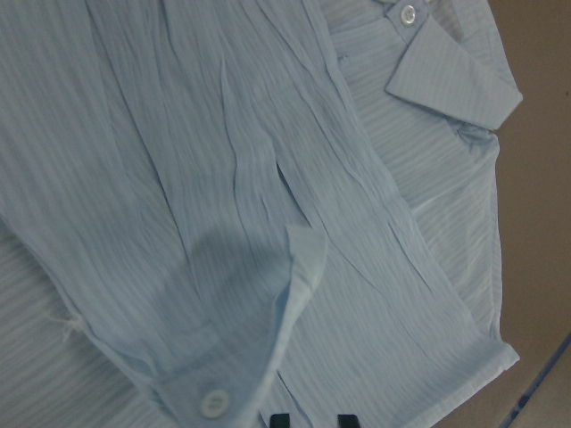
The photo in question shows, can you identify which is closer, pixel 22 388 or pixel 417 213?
pixel 22 388

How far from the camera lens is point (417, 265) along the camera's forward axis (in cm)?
29.2

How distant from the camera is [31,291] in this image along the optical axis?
0.181 m

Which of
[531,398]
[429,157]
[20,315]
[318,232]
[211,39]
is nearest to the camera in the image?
[20,315]

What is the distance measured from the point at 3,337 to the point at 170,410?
83 mm

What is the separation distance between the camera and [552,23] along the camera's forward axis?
14.01 inches

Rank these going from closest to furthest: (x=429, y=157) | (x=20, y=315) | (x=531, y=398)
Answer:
(x=20, y=315) < (x=429, y=157) < (x=531, y=398)

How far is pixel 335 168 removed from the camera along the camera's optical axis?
25.3cm

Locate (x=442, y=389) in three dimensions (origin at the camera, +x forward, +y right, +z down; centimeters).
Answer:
(29.7, 11.3, 12.4)

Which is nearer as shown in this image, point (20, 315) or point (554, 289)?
point (20, 315)

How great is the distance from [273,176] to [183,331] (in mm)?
95

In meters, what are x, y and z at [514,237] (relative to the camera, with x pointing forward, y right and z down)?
(0.350, 0.193, 0.018)

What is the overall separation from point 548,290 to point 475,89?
204mm

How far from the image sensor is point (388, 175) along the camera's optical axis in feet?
0.898

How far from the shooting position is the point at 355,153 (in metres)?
0.260

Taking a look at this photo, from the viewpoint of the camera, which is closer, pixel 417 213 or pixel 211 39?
pixel 211 39

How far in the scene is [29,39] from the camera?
174mm

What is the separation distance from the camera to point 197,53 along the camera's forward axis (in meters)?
0.208

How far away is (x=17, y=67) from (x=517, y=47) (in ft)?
1.146

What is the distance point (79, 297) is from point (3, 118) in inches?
3.26

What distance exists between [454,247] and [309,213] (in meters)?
0.133

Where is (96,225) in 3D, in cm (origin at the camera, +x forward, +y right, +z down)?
(18.9, -8.6, 0.4)

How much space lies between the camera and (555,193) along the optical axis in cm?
37.5
